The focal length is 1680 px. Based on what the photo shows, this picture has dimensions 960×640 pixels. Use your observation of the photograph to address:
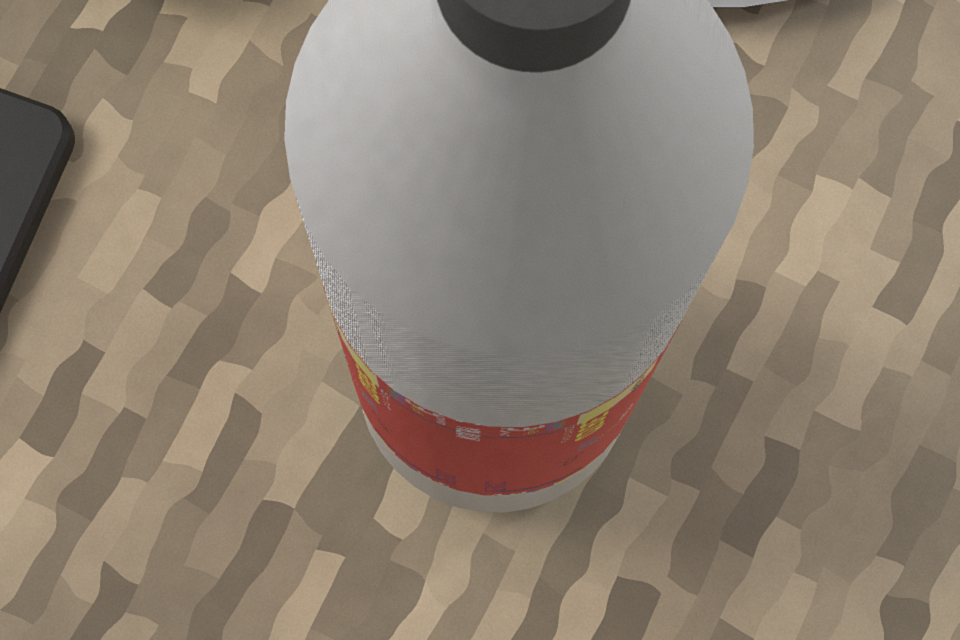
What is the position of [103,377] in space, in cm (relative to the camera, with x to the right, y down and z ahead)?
(-12.1, 1.8, 54.0)

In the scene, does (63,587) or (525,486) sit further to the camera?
(63,587)

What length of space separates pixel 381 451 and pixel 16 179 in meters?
0.147

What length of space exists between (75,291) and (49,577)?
92mm

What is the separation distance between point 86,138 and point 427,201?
0.305 m

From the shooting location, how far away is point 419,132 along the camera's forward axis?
27.4 cm

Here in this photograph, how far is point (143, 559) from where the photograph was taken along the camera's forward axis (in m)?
0.526

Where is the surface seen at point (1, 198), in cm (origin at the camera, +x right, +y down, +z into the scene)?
(-15.4, -3.9, 54.1)

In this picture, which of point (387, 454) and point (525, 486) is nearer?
point (525, 486)

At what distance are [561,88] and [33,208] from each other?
324 millimetres

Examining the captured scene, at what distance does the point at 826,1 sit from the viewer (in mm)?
573

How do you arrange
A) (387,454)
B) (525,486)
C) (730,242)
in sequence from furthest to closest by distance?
(730,242) > (387,454) > (525,486)

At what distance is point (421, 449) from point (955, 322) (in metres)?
0.201

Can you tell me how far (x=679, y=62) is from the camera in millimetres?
282

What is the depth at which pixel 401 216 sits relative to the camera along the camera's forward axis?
289 millimetres

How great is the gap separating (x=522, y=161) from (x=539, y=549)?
277 millimetres

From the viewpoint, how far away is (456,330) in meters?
0.302

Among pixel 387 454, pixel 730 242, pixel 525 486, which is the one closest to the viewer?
pixel 525 486

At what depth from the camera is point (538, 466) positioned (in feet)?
1.457

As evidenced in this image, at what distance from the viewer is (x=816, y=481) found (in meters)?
0.535

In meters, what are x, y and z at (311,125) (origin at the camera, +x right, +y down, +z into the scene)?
(-0.030, -0.035, 0.303)

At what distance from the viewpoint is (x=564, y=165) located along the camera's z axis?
27.1 centimetres

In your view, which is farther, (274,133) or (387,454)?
(274,133)
